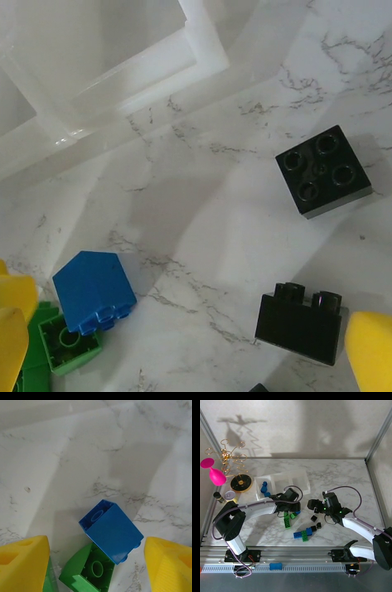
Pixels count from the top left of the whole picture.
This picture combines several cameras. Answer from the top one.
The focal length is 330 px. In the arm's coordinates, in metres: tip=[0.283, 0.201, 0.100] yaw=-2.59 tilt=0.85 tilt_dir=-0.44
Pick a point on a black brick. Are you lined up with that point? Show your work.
Black brick: pixel (301, 326)
Going straight down, the gripper lands at: (256, 314)
Gap right in the picture ~ 0.018 m
Gap up in the picture ~ -0.004 m
Picture right, in the arm's axes = (cos(yaw), sin(yaw)) = (cos(-2.59), sin(-2.59)) = (-0.852, -0.524)
Picture up, in the arm's axes = (-sin(yaw), cos(yaw)) = (0.524, -0.852)
Move = gap right * picture right + gap up * picture up = 0.018 * (-0.852, -0.524) + (-0.004) * (0.524, -0.852) = (-0.017, -0.006) m
Target = tip + move = (0.283, 0.201) + (-0.017, -0.006) = (0.266, 0.195) m
Length of the move = sqrt((-0.017)**2 + (-0.006)**2) = 0.018 m
Lined up (within 0.02 m)? 0.018 < 0.02, so yes
